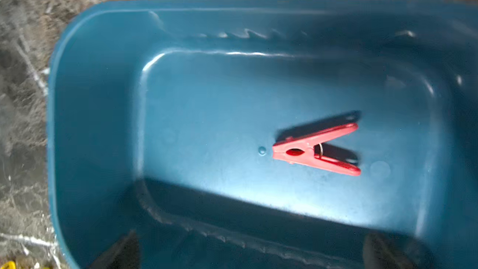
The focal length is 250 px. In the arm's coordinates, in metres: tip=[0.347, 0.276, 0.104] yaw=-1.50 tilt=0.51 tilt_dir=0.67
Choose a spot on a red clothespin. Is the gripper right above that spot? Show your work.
Red clothespin: at (291, 151)
Going straight down, the gripper lands at: (287, 171)
Error right in the picture: about 0.004 m
Error up in the picture: about 0.016 m
Picture right, in the arm's axes = (cos(yaw), sin(yaw)) = (cos(-1.50), sin(-1.50)) = (0.071, -0.997)
Picture up, in the arm's axes = (-sin(yaw), cos(yaw)) = (0.997, 0.071)
Move = error right * picture right + error up * picture up = 0.004 * (0.071, -0.997) + 0.016 * (0.997, 0.071) = (0.016, -0.003) m
Target = tip + move = (0.347, 0.276) + (0.016, -0.003) = (0.363, 0.273) m
Distance to move = sqrt(0.016^2 + (-0.003)^2) = 0.016 m
Lined up (within 0.02 m)? 0.016 < 0.02, so yes
